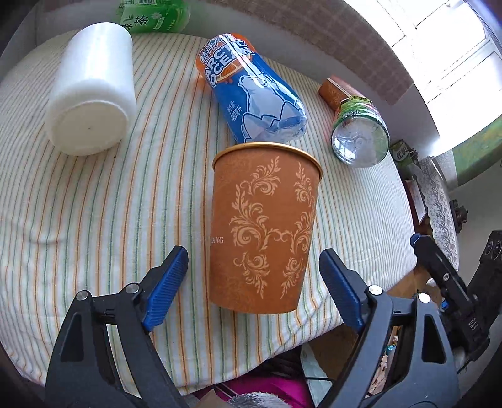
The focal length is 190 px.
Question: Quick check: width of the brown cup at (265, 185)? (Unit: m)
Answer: 0.053 m

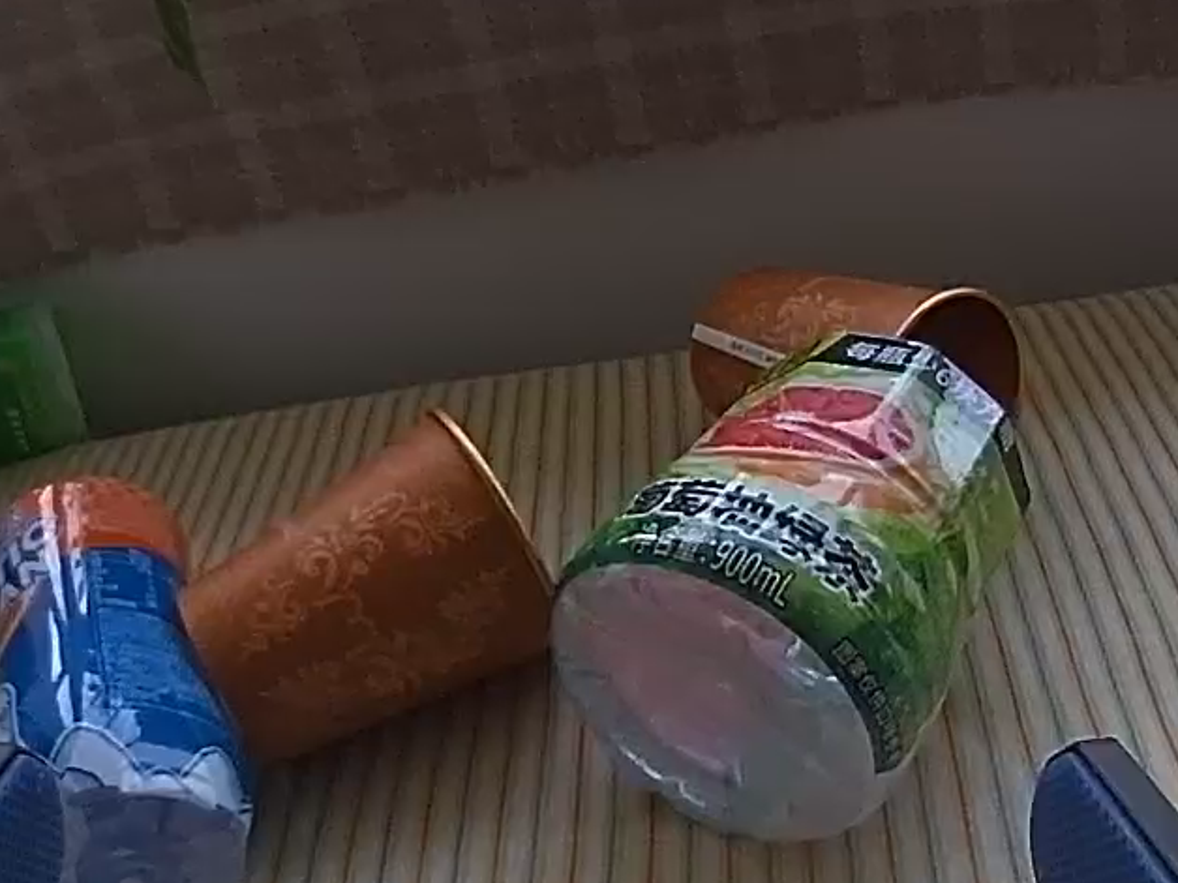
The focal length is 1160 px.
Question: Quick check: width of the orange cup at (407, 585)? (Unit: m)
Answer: 0.058 m

